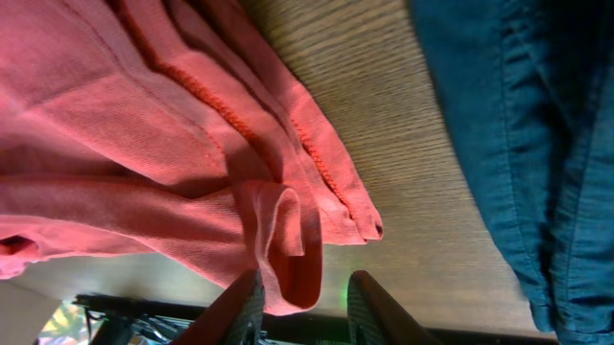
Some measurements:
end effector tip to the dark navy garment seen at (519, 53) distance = 0.088 metres
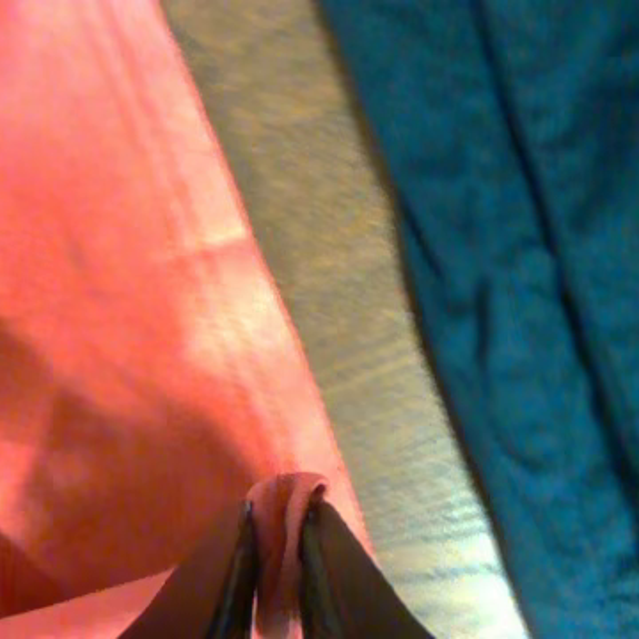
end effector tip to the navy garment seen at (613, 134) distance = 0.122 metres
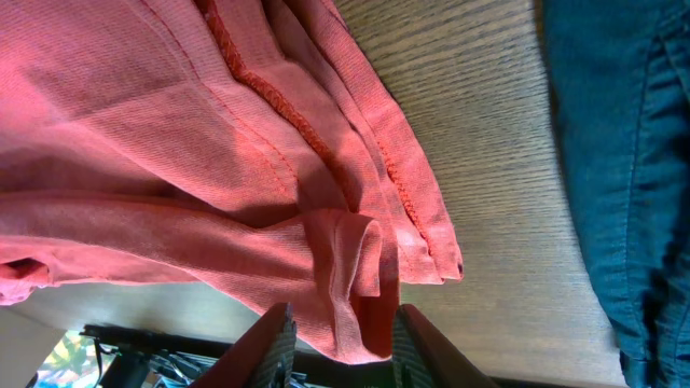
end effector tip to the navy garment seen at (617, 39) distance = 0.093 metres
